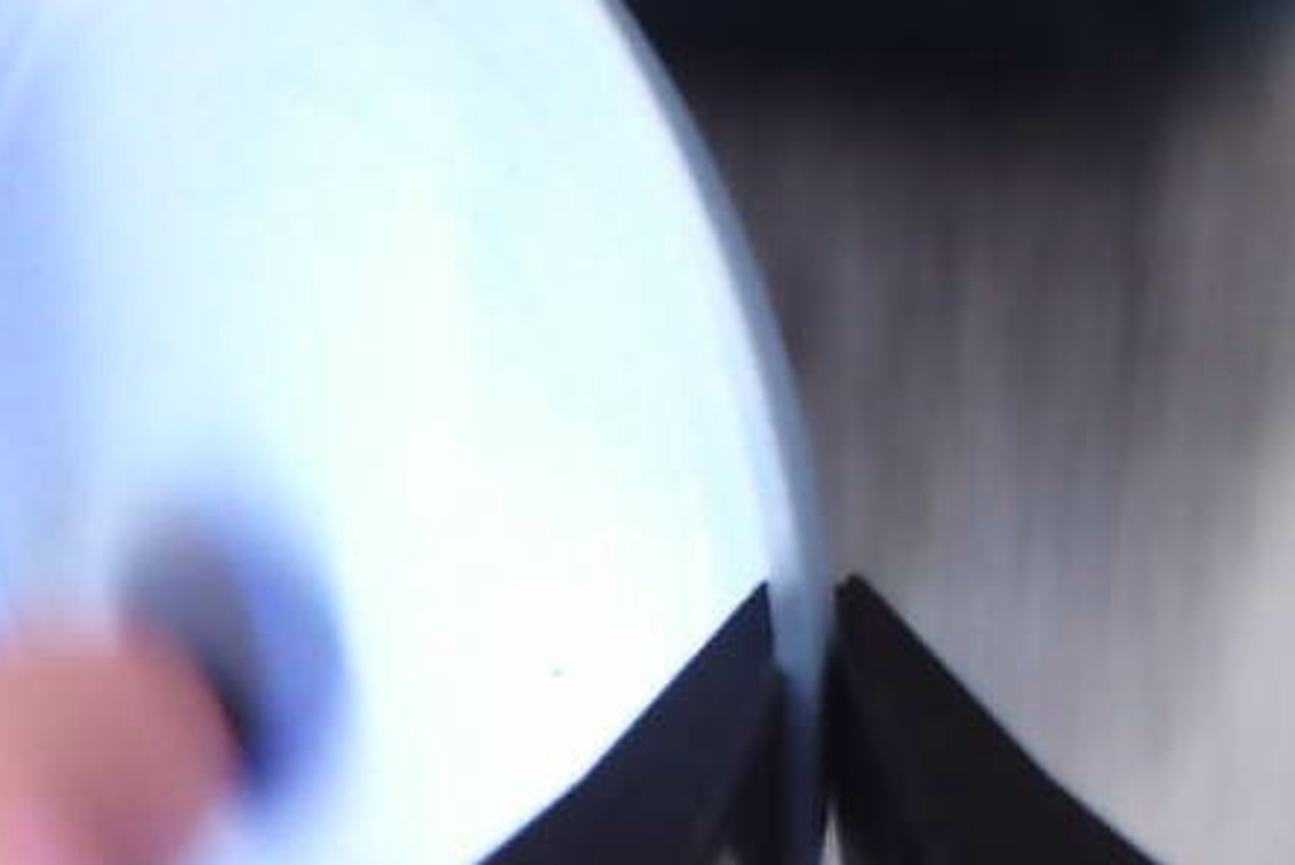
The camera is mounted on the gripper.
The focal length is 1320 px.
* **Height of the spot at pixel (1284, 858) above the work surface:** 0.00m.
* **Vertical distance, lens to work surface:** 0.15m.
